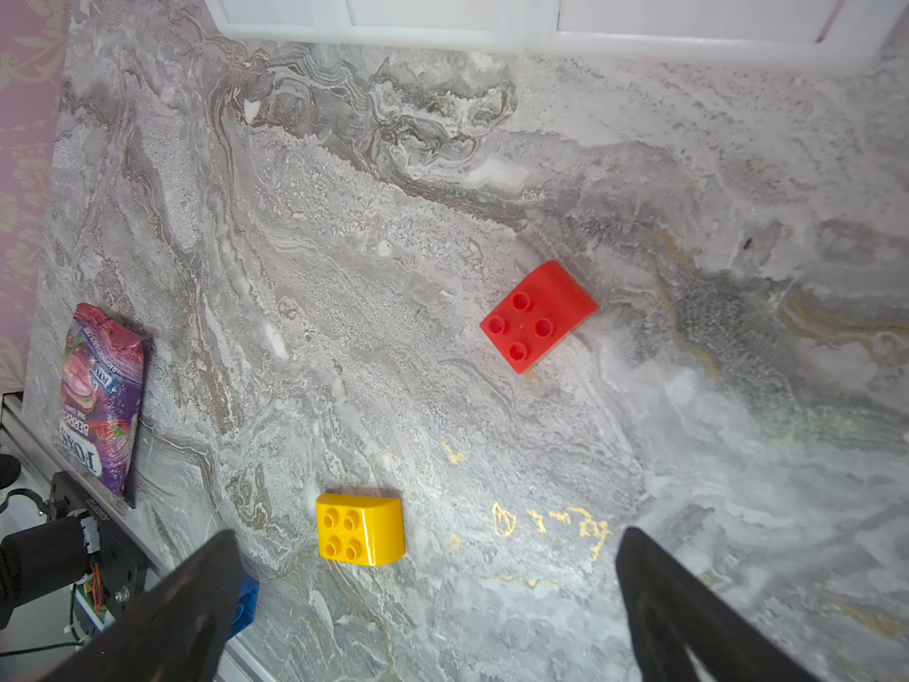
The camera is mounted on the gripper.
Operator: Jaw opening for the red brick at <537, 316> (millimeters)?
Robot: approximately 31 mm
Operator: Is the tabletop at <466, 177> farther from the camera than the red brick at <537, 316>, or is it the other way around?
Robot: the tabletop
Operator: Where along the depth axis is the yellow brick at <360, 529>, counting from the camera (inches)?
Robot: approximately 9.0 in
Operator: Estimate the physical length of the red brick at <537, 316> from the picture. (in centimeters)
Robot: approximately 4.9 cm
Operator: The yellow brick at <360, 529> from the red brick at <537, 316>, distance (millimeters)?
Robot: approximately 157 mm
